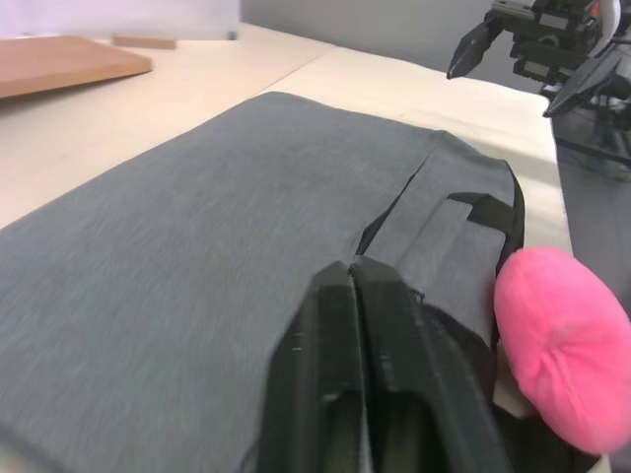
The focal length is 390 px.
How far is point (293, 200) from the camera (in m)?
0.25
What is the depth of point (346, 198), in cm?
26.0
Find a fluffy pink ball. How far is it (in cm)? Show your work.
Location: (564, 324)
Edge pixels: (536, 247), (608, 451)
Size in the image = √((608 - 536)² + (451 - 247)²) = 216 px
Physical size ≈ 9.8 cm
Distance = focal length × physical size / size in the image = 390 × 9.8 / 216 = 17.7 cm
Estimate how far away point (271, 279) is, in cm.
19.5
